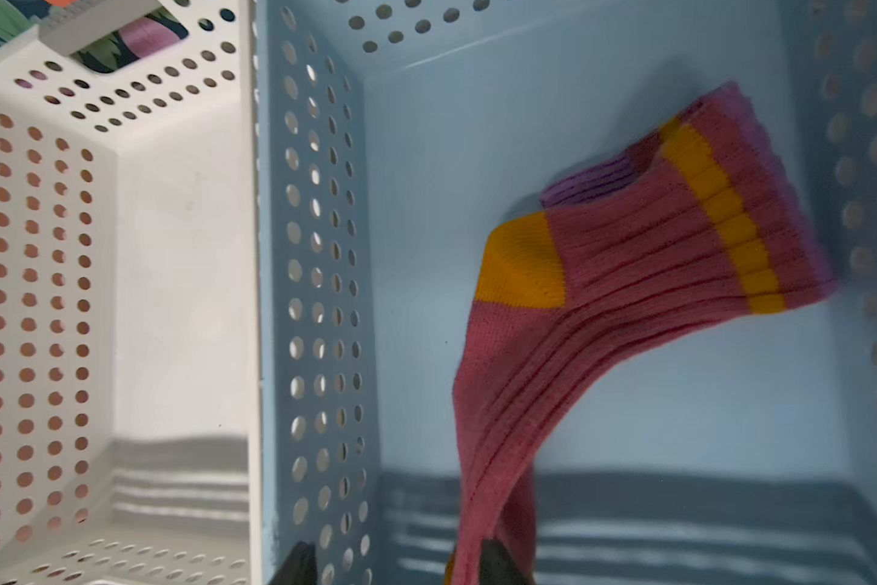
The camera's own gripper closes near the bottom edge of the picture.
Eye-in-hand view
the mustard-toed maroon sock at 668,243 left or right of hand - right
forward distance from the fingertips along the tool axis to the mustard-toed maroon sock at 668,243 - 0.095 metres
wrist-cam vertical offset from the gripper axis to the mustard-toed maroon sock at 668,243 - up 0.045 metres
